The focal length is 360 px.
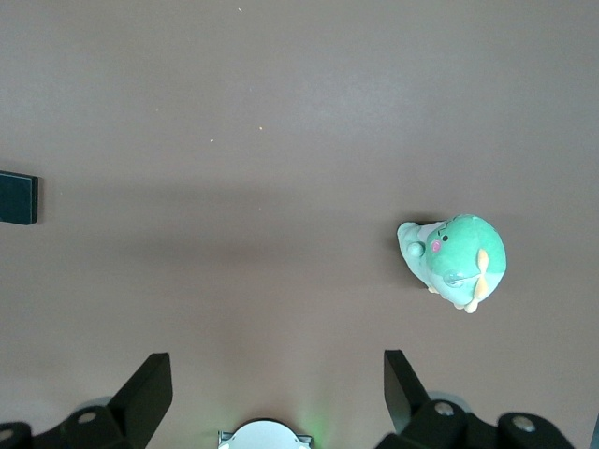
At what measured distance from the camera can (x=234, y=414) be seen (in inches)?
28.23

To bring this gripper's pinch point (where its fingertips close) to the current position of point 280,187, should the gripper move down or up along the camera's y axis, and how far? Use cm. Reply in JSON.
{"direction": "up", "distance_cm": 12.4}

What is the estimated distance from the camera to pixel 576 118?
0.59 meters

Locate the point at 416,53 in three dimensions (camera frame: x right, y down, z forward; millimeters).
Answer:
(180, -270, 562)

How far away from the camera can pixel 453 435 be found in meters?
0.09

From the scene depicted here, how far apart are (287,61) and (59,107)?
37.4cm

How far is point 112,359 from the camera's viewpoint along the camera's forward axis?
0.69m

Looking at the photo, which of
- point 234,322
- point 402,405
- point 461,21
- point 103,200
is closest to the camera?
point 402,405

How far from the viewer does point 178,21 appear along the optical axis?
1.800 ft

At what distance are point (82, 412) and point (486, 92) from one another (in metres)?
0.65

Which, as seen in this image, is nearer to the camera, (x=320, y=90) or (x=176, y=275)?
(x=320, y=90)

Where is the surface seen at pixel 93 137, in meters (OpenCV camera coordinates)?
(-0.342, -0.144, 0.588)

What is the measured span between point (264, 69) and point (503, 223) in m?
0.48

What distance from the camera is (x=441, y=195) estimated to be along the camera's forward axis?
0.62m

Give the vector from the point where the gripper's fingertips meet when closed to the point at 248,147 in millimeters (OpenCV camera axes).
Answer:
(-77, -189, 430)

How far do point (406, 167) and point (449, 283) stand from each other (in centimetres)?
21.5

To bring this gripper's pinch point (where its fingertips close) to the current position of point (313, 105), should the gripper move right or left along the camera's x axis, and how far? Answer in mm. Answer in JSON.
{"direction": "right", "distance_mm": 29}

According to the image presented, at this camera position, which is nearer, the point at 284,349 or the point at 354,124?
the point at 354,124

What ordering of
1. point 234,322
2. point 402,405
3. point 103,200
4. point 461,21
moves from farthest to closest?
point 234,322 > point 103,200 > point 461,21 > point 402,405

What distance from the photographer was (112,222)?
62.2 centimetres

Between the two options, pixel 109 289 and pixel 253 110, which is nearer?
pixel 253 110

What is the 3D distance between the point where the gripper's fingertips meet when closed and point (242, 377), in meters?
0.59

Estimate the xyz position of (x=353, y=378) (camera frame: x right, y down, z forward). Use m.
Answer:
(0.100, 0.296, 0.699)

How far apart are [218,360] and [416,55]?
2.086 ft

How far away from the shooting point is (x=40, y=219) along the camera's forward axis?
2.032 ft

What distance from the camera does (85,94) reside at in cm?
57.2

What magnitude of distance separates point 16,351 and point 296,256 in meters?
0.56
